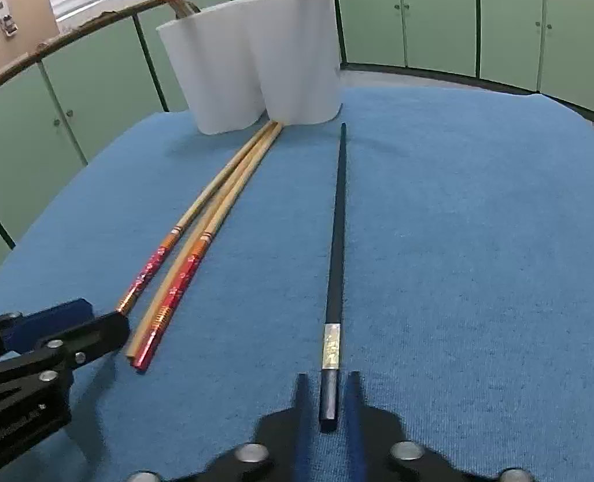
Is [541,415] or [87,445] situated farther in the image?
[87,445]

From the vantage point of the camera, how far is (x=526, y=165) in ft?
0.678

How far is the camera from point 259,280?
169mm

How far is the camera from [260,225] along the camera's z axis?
0.202 m

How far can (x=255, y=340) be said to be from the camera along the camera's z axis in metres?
0.143

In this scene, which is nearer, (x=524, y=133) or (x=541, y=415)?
(x=541, y=415)

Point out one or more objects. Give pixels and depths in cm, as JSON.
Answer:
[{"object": "black chopstick", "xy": [336, 258], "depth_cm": 16.4}, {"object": "holder", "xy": [257, 61], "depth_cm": 27.4}]

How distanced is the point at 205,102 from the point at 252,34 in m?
0.079

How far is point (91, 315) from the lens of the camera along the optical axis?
17.6 centimetres

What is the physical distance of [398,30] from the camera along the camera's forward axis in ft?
6.163

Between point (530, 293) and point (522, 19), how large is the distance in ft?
6.570

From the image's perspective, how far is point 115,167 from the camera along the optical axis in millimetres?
344

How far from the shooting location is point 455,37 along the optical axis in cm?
166.5

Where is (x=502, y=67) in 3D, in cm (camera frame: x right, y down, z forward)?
(110.7, -103.1, 158.4)

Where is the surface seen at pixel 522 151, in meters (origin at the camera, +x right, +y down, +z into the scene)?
(0.164, -0.073, 0.221)

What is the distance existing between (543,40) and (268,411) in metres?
2.089

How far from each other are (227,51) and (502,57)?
195.5cm

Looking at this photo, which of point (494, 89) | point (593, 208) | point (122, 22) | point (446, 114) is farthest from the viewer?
point (494, 89)
